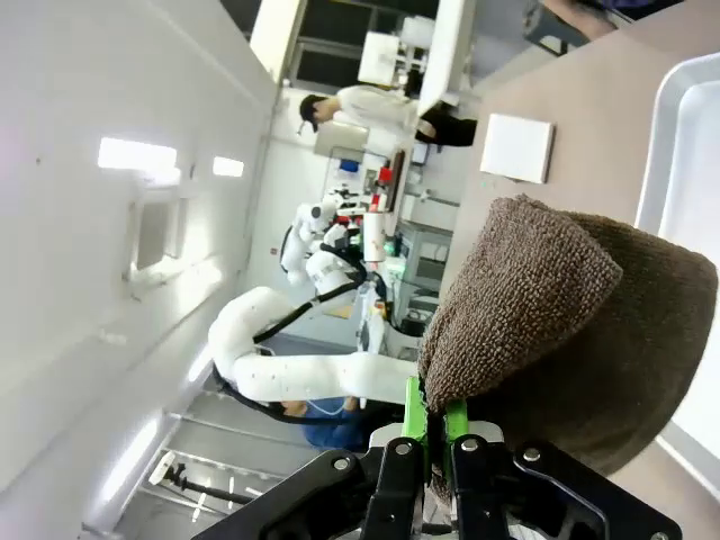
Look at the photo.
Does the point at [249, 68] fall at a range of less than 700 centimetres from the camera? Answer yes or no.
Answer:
yes
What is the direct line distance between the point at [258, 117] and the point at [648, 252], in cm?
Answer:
About 539.7 centimetres.
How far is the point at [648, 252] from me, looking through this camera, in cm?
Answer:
Around 11.3 centimetres.
